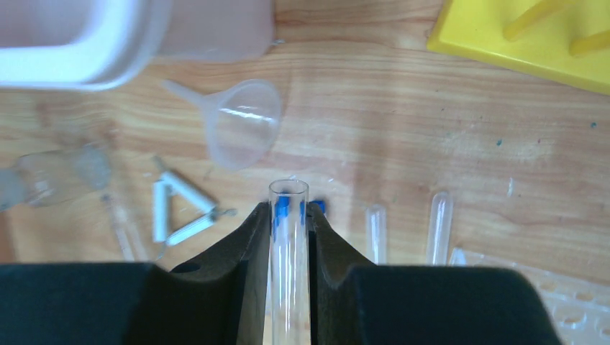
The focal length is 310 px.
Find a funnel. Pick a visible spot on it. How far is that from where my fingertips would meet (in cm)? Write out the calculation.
Where the fingertips would meet: at (289, 211), depth ≈ 14.9 cm
Funnel: at (240, 109), depth ≈ 23.8 cm
Forward = object depth - fingertip depth = 23.8 - 14.9 = 8.9 cm
Right of the fingertips ≈ -4.1 cm
Down from the fingertips ≈ -6.7 cm
Distance = √(forward² + right² + down²) = √(8.9² + (-4.1)² + (-6.7)²) = 11.9 cm
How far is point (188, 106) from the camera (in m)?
0.254
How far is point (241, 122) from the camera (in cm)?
24.1
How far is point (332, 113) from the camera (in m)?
0.217
